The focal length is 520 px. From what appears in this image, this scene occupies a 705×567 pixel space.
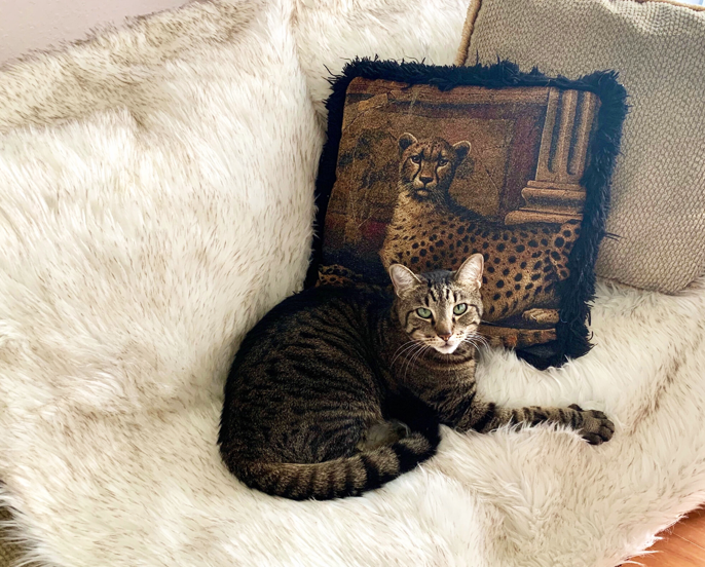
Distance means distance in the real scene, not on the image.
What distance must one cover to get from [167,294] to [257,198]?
259 millimetres

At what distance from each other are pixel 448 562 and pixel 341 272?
55 cm

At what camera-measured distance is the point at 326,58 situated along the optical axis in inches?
44.3

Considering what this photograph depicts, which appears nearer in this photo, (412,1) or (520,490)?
(520,490)

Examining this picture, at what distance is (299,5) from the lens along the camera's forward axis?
1.15 m

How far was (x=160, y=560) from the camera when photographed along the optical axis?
27.9 inches

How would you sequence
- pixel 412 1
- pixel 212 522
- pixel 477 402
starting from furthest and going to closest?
pixel 412 1 > pixel 477 402 > pixel 212 522

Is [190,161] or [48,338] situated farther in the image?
[190,161]

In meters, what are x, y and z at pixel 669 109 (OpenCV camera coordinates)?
(0.55, -0.30, 0.90)

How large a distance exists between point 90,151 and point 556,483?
94 cm

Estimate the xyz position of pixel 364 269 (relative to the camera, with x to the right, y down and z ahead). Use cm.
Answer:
(2, -3, 104)

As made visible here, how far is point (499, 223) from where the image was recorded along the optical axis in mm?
950

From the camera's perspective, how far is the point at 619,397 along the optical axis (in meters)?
0.90

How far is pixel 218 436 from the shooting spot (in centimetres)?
91

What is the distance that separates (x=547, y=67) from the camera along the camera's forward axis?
959 mm

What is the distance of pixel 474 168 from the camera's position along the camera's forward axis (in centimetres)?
96

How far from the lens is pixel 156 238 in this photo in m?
0.91

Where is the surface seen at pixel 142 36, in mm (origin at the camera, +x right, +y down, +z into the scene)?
(-458, -539, 1139)

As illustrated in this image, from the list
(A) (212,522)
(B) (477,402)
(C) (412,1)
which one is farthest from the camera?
(C) (412,1)

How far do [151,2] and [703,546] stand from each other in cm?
186

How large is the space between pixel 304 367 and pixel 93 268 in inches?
15.4

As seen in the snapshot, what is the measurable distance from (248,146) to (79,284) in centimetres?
40

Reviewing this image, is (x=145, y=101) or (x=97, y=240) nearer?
(x=97, y=240)
